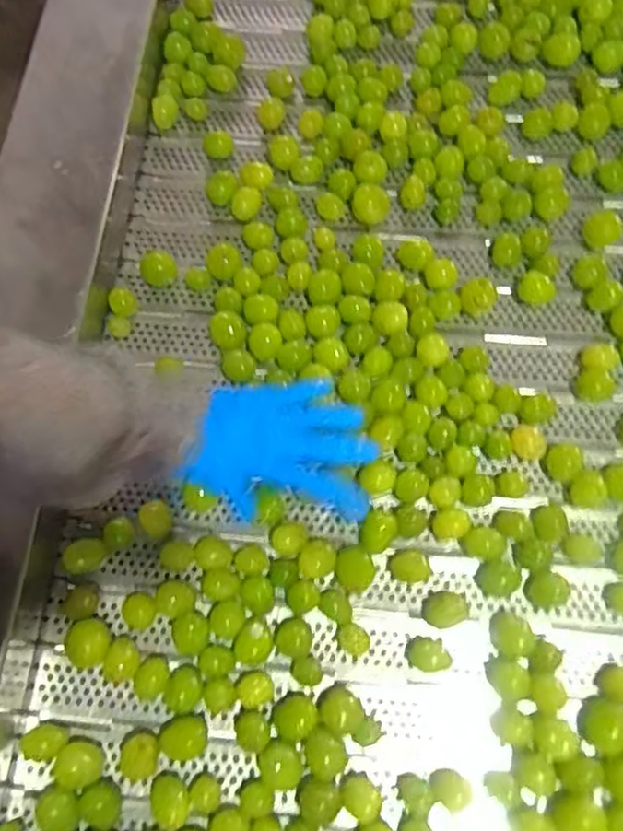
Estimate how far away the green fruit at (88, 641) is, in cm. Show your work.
Edges: (88, 619), (88, 669)
Real size ≈ 3.9 cm
Size in the image = 669 - 619 = 50 px
Focal length ≈ 660 px
Depth = focal length × real size / size in the image = 660 × 3.9 / 50 = 51.5 cm
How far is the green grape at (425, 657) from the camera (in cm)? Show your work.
Edges: (405, 655), (450, 655)
Real size ≈ 3.5 cm
Size in the image = 450 - 405 = 45 px
Depth = focal length × real size / size in the image = 660 × 3.5 / 45 = 51.3 cm
